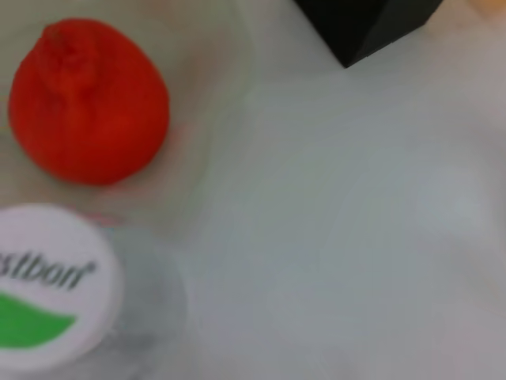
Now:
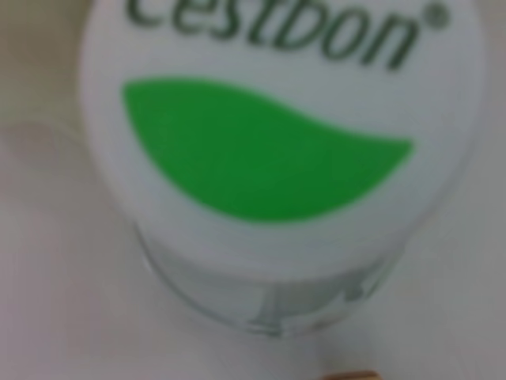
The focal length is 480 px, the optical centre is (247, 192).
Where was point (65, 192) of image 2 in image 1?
out of view
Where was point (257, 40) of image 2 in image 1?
[15, 276]
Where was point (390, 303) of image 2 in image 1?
[223, 369]
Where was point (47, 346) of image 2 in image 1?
out of view
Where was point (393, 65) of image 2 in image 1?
[71, 286]
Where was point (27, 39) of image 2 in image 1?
out of view
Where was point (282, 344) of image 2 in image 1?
out of view
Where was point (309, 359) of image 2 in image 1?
out of view
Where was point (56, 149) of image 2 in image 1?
out of view
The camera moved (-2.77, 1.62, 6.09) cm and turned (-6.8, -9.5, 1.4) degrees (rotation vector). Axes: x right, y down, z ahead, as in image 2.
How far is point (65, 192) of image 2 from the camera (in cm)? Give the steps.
In image 1: out of view, so can't triangulate
Depth by eye: about 21.8 cm
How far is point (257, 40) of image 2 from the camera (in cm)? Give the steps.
In image 1: (15, 276)
Lens distortion: small
Corrected for the turn = (15, 276) rotated by (6.8, 9.5, -1.4) degrees = (110, 219)
Shift in y = 219 - 40 = 179 px
Pixels from centre = 219 - 192 = 27 px
Depth = (focal length * move down - pixels from centre * move ahead) / shift = (480 * 1.62 - 27 * 6.09) / 179 = (777.6 - 164.43) / 179 = 613.17 / 179 = 3.4 cm
